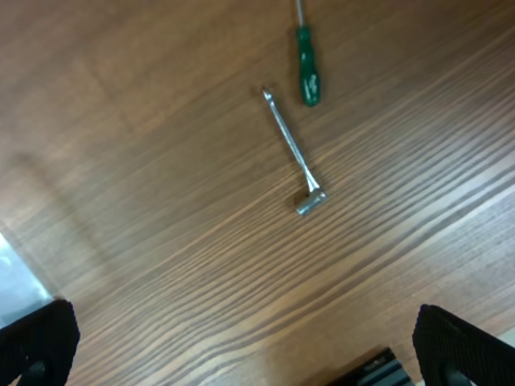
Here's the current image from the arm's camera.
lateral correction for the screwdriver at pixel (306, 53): Right
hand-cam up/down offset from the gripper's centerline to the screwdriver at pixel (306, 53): Up 0.054 m
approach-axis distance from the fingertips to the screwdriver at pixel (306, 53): 0.284 m
